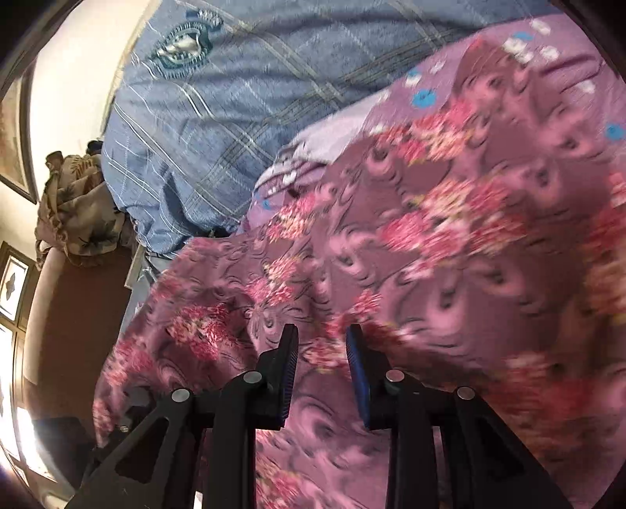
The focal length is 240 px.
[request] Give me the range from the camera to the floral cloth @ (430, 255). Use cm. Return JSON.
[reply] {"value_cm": 11.3}
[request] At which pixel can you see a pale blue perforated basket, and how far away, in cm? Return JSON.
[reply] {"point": null, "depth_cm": null}
